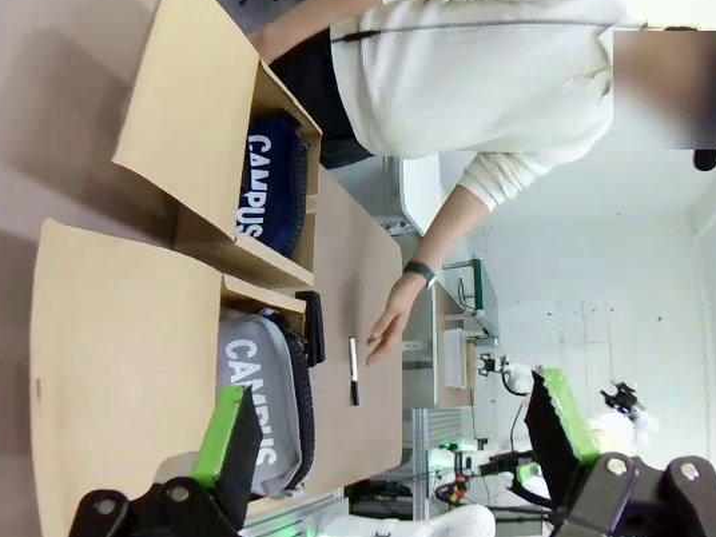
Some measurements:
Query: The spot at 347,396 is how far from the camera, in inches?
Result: It's roughly 36.4 in from the lens.
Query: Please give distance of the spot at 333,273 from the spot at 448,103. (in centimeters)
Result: About 38.1 cm, straight-line.
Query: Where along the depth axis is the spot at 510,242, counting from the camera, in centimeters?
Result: I'd say 372.2 cm.
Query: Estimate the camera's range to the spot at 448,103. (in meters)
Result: About 0.833 m from the camera.
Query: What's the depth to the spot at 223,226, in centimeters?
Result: Roughly 45.4 cm from the viewpoint.
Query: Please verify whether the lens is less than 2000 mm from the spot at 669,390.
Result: no
